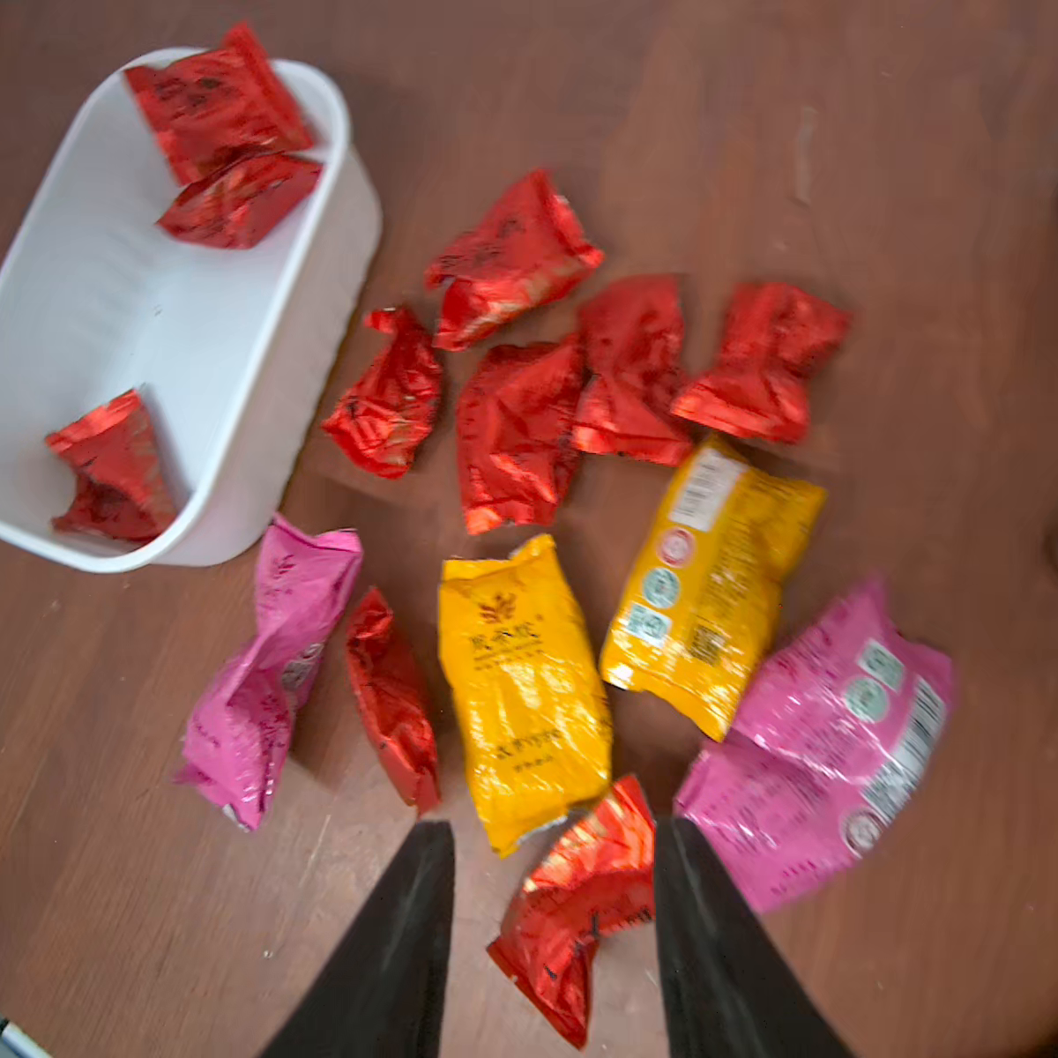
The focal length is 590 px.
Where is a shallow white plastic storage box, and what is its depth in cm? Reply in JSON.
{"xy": [112, 310], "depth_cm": 34.2}
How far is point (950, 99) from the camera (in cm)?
29.2
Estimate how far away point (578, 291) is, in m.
0.306
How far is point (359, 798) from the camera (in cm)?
27.2
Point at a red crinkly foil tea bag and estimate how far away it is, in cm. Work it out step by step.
Location: (588, 894)
Endpoints: (531, 873), (630, 925)
Apparent size = sqrt((630 - 531)^2 + (925 - 873)^2) = 112 px
True size: about 4.0 cm
Depth = focal length * true size / apparent size = 590 * 4.0 / 112 = 21.1 cm
